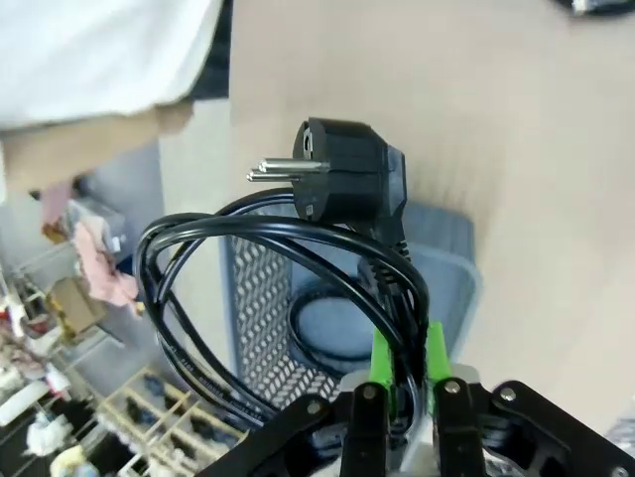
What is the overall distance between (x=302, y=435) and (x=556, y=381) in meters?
0.41

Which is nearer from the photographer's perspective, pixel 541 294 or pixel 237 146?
pixel 541 294

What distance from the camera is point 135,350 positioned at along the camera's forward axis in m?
2.85

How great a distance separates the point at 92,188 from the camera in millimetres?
2208

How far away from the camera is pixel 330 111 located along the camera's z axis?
1.167 ft

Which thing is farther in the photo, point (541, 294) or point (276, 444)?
point (541, 294)

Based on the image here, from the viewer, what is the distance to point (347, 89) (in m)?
0.34

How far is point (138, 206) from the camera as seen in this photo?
6.624 feet

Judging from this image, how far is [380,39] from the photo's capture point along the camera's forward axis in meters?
0.30

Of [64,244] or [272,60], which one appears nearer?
[272,60]

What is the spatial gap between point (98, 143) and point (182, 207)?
1488mm

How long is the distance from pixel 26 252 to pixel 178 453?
2.54 meters

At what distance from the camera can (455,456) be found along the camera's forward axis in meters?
0.07

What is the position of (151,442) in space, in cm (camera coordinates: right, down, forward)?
(-130.2, 153.8, 228.9)

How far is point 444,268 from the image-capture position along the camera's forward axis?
36.4 cm

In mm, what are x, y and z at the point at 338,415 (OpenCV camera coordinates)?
(6, 49, 95)

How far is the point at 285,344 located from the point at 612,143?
473mm
